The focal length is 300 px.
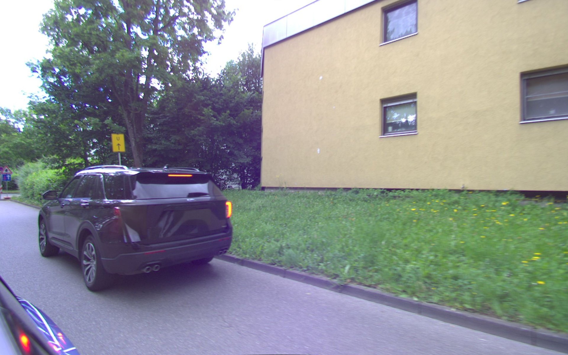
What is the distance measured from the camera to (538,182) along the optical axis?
6.37 metres

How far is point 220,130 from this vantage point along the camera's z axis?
13.7m

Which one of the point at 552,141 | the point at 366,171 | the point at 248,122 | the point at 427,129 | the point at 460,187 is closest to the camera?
the point at 552,141

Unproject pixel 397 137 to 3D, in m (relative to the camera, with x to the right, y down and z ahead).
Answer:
(3.34, -1.07, 8.39)

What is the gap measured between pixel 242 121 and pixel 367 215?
366 inches

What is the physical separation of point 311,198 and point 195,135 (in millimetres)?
6772

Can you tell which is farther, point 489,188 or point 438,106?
point 438,106

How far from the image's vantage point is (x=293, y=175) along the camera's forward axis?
35.7 feet

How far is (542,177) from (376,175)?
12.1ft

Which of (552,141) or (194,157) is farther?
(194,157)

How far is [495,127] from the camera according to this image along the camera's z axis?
689 cm

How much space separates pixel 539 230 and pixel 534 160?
249 centimetres

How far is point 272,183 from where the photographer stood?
11.6 m

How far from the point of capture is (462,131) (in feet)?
24.2

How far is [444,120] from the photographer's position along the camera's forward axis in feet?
24.8

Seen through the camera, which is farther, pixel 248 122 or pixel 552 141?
pixel 248 122

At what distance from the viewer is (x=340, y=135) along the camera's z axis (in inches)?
379

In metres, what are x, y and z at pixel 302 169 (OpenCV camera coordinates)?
(0.83, -0.25, 10.62)

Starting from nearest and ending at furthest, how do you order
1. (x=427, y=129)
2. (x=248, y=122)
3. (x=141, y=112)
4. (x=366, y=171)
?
(x=427, y=129)
(x=366, y=171)
(x=141, y=112)
(x=248, y=122)

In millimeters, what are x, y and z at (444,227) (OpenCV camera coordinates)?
(2969, 893, 5327)

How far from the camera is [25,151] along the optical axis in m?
41.6

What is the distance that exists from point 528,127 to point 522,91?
827 millimetres

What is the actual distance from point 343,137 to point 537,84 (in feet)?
15.8
